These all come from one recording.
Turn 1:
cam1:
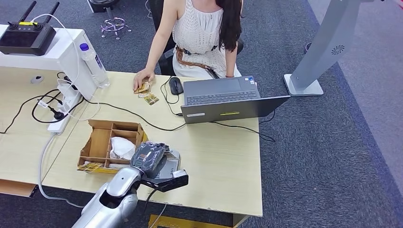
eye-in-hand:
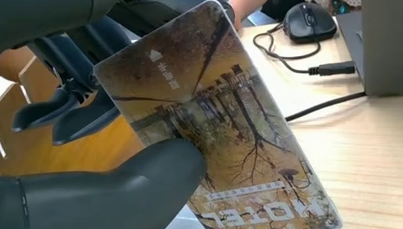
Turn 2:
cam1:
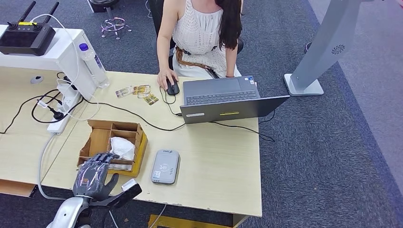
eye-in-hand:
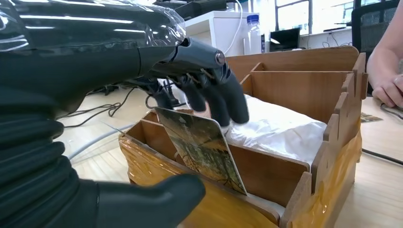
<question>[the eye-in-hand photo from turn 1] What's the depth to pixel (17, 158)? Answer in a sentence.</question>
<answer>The camera is 0.167 meters from pixel (17, 158).</answer>
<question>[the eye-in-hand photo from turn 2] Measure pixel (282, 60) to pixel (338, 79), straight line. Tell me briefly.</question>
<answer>Close to 0.060 meters.</answer>
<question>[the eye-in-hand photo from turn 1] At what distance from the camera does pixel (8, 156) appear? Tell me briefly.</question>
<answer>Looks like 0.163 meters.</answer>
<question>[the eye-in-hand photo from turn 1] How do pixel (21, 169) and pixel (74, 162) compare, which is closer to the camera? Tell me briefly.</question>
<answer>pixel (21, 169)</answer>
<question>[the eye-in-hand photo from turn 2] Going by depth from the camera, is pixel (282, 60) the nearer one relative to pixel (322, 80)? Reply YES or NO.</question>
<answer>NO</answer>
